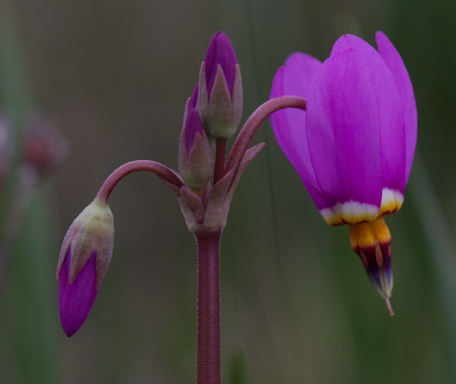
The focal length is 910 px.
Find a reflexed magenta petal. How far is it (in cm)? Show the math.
Pixel: (345, 131)
Edges: (339, 50), (368, 216)
Apparent size = √((368 - 339)² + (216 - 50)²) = 169 px
Actual size ≈ 1.8 cm
Depth = focal length × actual size / apparent size = 910 × 1.8 / 169 = 9.7 cm
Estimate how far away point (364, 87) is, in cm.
9.4
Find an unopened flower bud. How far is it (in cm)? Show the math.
Pixel: (84, 264)
Edges: (67, 335), (99, 199)
Apparent size = √((99 - 67)² + (335 - 199)²) = 140 px
Actual size ≈ 1.4 cm
Depth = focal length × actual size / apparent size = 910 × 1.4 / 140 = 9.1 cm
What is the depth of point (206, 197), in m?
0.094
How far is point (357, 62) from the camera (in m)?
0.094
